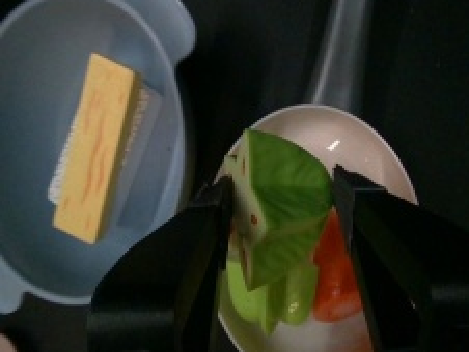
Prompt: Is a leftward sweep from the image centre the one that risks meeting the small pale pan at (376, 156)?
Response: no

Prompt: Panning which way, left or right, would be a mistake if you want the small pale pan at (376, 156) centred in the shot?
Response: left

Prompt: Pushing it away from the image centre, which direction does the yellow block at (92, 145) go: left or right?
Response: left

